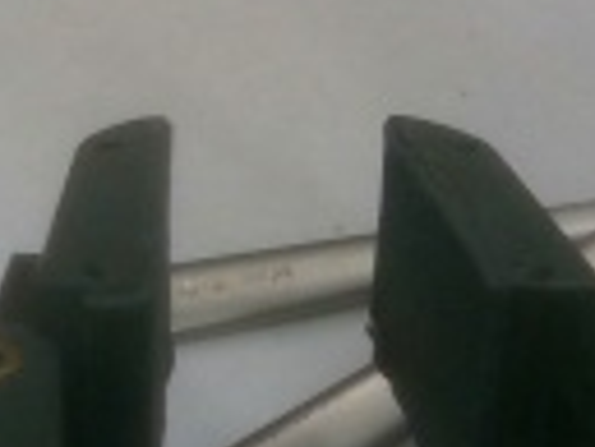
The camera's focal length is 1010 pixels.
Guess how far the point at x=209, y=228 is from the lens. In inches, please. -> Approximately 6.8 in.
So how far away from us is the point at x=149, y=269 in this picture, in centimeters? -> The camera is 7.9 cm from the point at x=149, y=269.
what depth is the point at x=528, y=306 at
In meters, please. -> It's 0.076 m away.
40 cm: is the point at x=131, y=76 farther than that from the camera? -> No
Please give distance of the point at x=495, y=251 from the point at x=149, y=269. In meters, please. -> About 0.027 m apart.
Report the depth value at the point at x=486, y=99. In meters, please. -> Somewhere near 0.186 m.
